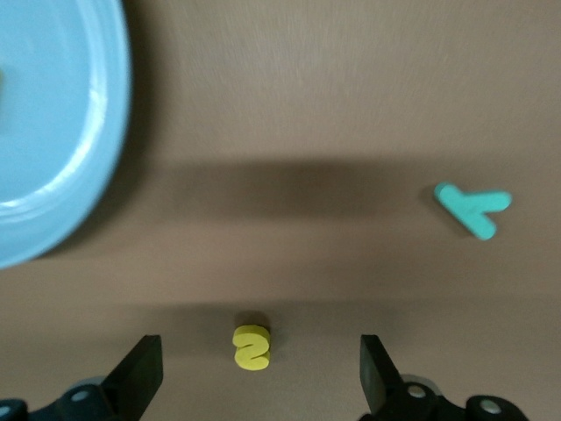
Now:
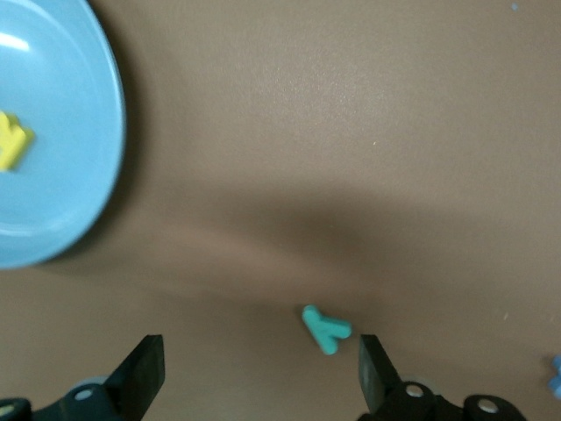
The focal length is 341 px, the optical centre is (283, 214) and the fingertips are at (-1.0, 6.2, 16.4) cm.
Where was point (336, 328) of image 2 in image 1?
[489, 200]
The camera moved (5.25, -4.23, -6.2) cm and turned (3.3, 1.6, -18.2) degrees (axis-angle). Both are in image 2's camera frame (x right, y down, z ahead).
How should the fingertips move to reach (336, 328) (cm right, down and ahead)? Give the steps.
Match in image 1: (489, 200)
Lens distortion: small
With the camera's turn undone = (489, 200) rotated by (-3.3, -1.6, 18.2) degrees = (468, 282)
Disparity in x = 468 - 336 = 132 px
Pixels from centre = 468 - 283 = 185 px
Depth = (focal length × move right - pixels from centre × move ahead) / disparity = (341 × 5.25 - 185 × (-6.2)) / 132 = (1790.25 - (-1147)) / 132 = 2937.25 / 132 = 22.3 cm
Right of the camera = (x - centre x) × depth / focal length = (336 - 283) × 22.3 / 341 = 3.5 cm
Down from the camera = (y - centre y) × depth / focal length = (328 - 214) × 22.3 / 341 = 7.5 cm
From the fingertips = (right, down, depth) - fingertips = (3.5, 7.5, 22.3) - (-1.0, 6.2, 16.4) = (4.5, 1.3, 5.9) cm
Is that point where the fingertips would close? no
